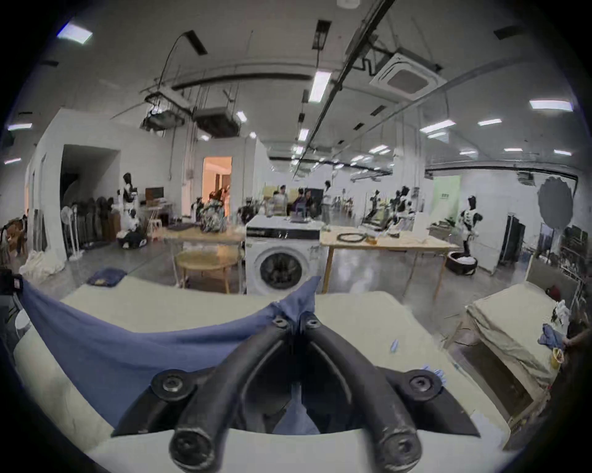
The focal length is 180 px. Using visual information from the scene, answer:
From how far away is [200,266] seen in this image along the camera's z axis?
4.861 feet

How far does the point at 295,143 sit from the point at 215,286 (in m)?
7.87

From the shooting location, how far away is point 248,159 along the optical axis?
5.72 m

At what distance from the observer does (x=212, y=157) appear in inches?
219.22

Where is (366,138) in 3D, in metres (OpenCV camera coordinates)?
(3.377, -4.722, 7.148)

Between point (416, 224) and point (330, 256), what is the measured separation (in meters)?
1.08

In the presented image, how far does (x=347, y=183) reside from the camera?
7251 millimetres

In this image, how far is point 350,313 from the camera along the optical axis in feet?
2.56

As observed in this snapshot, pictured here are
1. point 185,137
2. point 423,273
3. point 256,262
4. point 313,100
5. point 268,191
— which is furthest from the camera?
point 268,191

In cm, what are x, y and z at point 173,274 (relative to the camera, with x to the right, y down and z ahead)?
(-172.3, 54.1, 205.0)

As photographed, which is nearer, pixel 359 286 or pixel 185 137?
pixel 359 286

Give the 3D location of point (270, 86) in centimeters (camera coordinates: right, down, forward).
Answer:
(-92.9, -557.6, 490.9)

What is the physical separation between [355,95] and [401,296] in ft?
22.67

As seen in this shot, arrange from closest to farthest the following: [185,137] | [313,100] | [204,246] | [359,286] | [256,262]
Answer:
[256,262], [204,246], [359,286], [313,100], [185,137]

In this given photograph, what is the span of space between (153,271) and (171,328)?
2166 mm

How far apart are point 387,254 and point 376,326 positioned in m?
3.49

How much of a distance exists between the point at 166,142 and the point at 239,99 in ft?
11.41

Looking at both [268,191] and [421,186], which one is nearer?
[421,186]

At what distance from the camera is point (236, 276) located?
2214 millimetres

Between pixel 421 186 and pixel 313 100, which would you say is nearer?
pixel 313 100

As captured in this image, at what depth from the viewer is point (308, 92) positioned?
17.614 feet

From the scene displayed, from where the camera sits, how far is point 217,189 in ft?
20.15

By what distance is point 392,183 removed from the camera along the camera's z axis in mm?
5986
